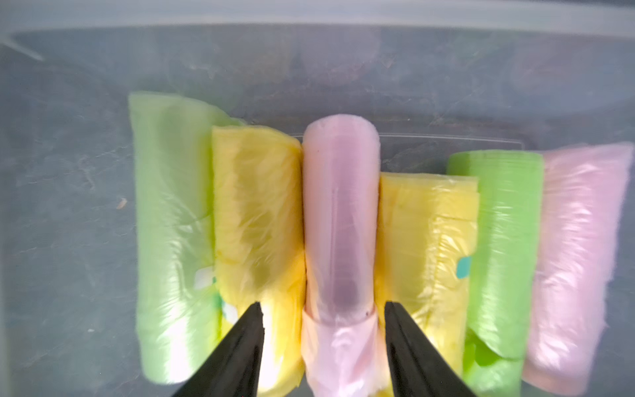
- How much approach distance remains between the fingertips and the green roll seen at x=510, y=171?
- 46 mm along the approach axis.
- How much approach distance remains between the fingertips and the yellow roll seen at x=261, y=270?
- 19 mm along the approach axis.
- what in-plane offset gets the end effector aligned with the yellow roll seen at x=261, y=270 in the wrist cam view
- That's 29 mm to the left and 7 mm up.
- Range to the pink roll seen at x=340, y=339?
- The pink roll seen at x=340, y=339 sits about 109 mm away.
